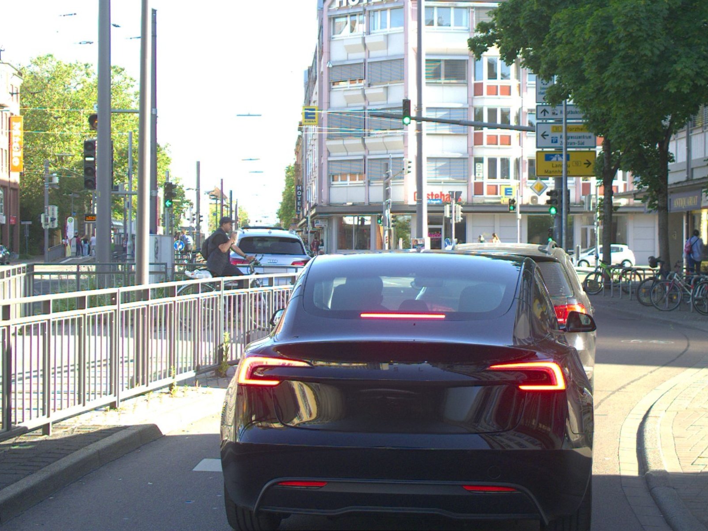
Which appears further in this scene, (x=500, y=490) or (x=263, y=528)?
(x=263, y=528)

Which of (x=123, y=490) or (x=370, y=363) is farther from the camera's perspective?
(x=123, y=490)

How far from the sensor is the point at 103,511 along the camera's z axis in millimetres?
8369

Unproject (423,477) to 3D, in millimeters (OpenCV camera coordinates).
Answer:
(310, 947, 6819)

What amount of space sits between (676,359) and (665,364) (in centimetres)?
80

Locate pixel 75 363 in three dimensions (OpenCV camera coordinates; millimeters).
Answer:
(-1950, 685, 10631)

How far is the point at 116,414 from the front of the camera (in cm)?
1159

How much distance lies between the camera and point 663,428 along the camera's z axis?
12.0m

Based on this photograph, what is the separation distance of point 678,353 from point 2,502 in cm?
1313

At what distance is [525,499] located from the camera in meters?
6.83

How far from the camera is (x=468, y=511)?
6805 millimetres

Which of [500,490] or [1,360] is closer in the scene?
[500,490]

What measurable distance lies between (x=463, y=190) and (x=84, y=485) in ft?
224

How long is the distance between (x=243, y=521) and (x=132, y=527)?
85 centimetres

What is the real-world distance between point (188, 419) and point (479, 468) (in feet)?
16.9

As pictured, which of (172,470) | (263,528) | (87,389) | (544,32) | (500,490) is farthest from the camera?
(544,32)

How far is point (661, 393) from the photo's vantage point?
14827 millimetres

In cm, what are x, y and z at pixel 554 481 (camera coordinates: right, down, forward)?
(89, 95, 676)

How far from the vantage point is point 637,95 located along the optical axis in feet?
94.2

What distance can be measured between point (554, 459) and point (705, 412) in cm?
685

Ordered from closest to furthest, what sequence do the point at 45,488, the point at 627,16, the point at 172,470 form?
the point at 45,488
the point at 172,470
the point at 627,16

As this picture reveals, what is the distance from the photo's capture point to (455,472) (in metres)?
6.81

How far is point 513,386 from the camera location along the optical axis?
269 inches
